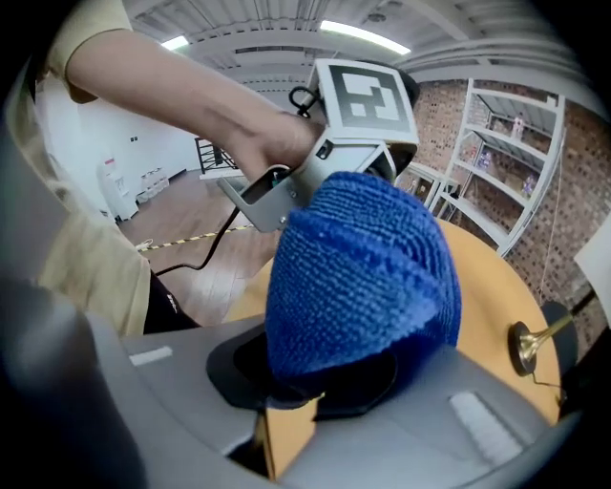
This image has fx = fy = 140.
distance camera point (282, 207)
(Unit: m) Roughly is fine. approx. 0.10 m
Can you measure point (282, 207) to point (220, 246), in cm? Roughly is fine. approx. 152 cm
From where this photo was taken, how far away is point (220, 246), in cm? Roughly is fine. approx. 135 cm
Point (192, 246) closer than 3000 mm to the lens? yes
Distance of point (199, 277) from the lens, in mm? approx. 1083 mm
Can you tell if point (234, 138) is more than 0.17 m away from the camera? no
